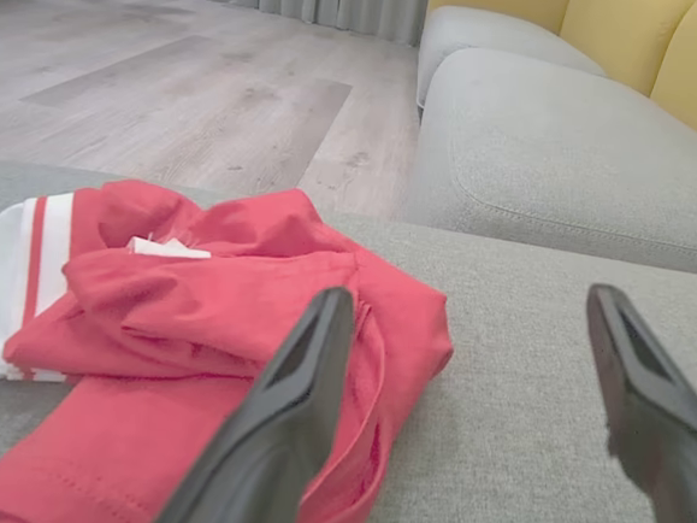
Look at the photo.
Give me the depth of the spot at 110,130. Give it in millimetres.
The camera is 1504 mm from the spot at 110,130.
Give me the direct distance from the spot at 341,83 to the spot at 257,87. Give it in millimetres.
Somewhere around 406 mm.
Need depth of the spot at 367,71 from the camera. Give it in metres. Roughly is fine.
The camera is 2.58 m from the spot at 367,71.
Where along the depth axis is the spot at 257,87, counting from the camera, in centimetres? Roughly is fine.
About 205 cm from the camera.
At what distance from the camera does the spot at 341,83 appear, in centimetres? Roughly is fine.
Depth: 233 cm.
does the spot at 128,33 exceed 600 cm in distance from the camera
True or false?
false
